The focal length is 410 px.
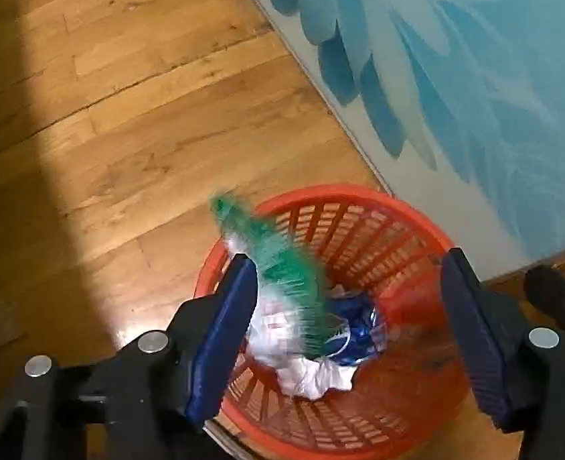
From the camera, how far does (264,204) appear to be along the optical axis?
37.9cm

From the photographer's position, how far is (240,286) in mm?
115

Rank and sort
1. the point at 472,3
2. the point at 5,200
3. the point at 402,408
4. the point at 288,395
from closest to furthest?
the point at 472,3
the point at 402,408
the point at 288,395
the point at 5,200

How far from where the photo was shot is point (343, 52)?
583 mm

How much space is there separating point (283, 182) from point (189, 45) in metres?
0.329

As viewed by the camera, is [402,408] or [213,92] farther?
[213,92]

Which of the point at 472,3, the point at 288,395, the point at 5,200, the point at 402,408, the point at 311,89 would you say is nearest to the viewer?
the point at 472,3

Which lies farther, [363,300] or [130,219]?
[130,219]

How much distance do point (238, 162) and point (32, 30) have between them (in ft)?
1.845

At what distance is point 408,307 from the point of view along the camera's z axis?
0.503 metres

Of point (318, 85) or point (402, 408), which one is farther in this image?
point (318, 85)

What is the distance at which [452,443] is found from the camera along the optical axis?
0.573 m

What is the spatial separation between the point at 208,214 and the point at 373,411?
0.374 metres

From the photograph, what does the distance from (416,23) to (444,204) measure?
0.255 meters

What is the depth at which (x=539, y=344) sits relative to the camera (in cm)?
7.3

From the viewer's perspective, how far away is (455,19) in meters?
0.360

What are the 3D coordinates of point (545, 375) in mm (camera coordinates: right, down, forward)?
(50, 31, 66)

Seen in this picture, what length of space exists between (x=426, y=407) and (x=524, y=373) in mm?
353

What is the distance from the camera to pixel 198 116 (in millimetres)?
684

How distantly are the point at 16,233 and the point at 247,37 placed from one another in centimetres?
56.0

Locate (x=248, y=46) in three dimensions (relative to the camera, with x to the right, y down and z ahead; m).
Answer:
(-0.073, -0.346, 0.737)

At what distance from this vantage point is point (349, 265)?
1.821 feet

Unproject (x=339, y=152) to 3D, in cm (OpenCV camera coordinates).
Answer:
(9.7, -13.2, 69.3)
